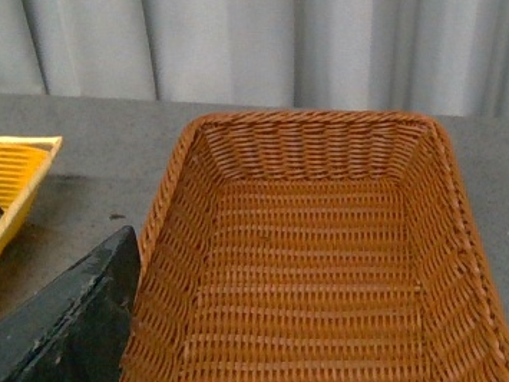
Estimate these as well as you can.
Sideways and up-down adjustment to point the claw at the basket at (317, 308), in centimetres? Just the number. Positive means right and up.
(-0.8, -26.3)
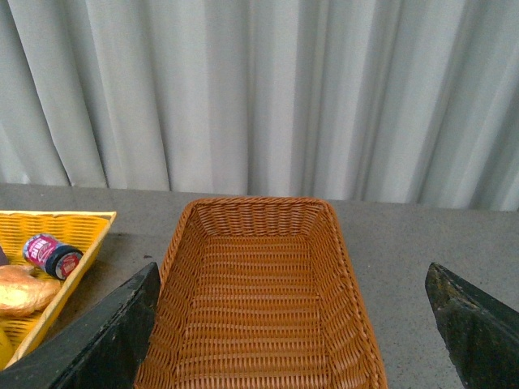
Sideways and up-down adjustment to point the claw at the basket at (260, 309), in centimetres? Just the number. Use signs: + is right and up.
(-0.8, -26.3)
